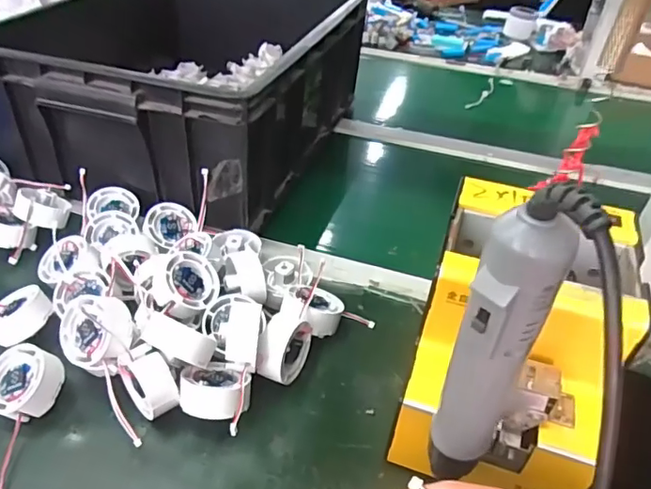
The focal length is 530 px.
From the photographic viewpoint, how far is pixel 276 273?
50.8cm

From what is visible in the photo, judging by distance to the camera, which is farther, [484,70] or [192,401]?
[484,70]

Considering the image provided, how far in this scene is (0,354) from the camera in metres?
0.399

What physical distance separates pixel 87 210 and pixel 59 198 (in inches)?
1.96

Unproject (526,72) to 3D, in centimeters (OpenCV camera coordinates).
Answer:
(37.7, -32.1, 106.1)

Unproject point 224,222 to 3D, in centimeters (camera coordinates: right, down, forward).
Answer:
(-10.8, -2.3, 56.7)

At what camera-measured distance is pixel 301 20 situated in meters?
0.889

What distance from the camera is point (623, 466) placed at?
0.403 metres

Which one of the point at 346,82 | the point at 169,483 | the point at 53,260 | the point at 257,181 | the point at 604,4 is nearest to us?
the point at 169,483

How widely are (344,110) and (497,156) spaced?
24.4cm

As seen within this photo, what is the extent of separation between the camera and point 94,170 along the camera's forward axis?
0.640 meters

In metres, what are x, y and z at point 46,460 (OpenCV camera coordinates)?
(-0.205, 0.158, 0.368)

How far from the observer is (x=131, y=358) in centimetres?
38.4

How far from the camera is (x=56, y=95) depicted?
52.6 centimetres

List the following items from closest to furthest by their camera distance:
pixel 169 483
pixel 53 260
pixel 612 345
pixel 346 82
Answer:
pixel 612 345
pixel 169 483
pixel 53 260
pixel 346 82

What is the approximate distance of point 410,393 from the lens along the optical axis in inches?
13.59

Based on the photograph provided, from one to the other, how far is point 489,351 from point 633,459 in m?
0.266

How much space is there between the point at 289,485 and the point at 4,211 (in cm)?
42.1

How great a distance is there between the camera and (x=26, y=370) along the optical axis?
38.8cm

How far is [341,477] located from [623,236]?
260 mm

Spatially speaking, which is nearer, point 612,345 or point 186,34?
point 612,345

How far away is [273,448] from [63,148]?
1.371ft

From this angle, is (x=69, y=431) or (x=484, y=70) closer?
(x=69, y=431)
